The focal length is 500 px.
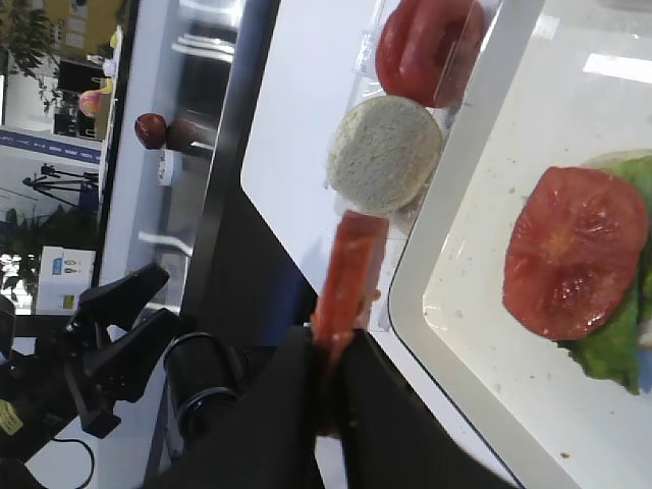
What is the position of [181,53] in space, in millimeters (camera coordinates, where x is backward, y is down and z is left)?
(-1359, -478, 399)

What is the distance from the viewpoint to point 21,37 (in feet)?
15.870

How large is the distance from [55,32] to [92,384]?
216.45 inches

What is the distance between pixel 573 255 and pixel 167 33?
1.469 m

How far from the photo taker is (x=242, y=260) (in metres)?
0.814

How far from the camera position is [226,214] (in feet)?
2.965

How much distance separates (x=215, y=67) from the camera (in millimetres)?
941

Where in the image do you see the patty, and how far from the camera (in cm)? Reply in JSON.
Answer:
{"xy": [346, 273], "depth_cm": 11.0}

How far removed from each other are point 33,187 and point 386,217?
17.278 feet

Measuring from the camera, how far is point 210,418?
450 mm

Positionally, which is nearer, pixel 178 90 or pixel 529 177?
pixel 529 177

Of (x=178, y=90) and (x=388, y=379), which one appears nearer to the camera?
(x=388, y=379)

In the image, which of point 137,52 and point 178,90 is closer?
point 178,90

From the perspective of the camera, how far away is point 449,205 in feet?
1.129

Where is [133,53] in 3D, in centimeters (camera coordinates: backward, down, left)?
(-145.4, -51.0, 56.5)

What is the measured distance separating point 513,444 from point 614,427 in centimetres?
5.4

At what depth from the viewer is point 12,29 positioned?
4.808 meters

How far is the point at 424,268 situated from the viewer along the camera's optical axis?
1.182 feet
